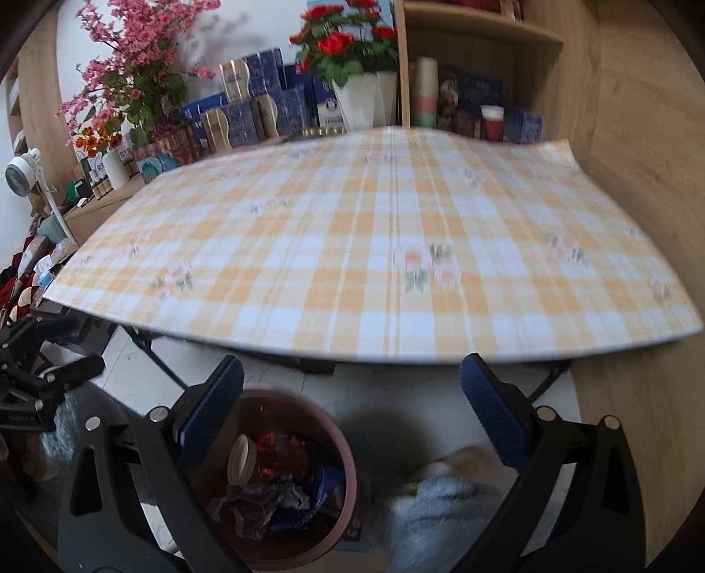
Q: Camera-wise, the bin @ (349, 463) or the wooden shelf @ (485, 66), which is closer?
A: the bin
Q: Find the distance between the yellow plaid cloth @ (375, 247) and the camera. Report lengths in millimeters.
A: 272 millimeters
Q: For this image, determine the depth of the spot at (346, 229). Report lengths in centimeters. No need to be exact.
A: 30 centimeters
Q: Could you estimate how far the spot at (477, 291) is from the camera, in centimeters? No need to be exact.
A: 22 centimeters
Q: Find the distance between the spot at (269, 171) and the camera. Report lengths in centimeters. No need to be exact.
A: 47 centimeters
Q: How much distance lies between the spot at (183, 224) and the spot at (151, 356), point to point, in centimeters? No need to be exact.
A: 33 centimeters
